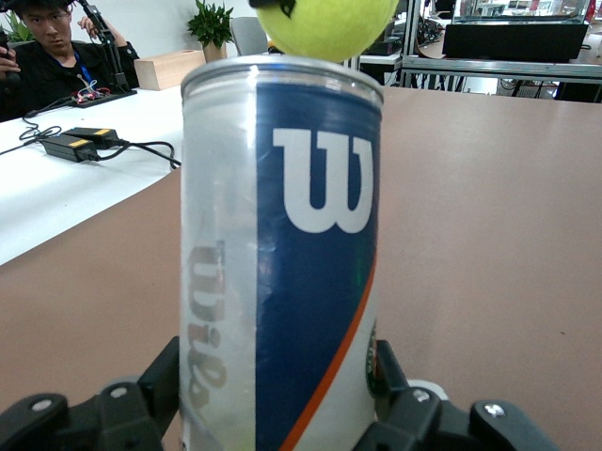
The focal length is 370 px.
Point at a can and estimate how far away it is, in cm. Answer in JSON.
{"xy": [280, 163], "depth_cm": 10.2}
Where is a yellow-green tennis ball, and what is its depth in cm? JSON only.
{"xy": [333, 30], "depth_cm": 14.7}
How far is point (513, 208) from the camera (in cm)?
49.0
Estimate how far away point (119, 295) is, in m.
0.37
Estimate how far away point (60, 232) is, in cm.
47.9
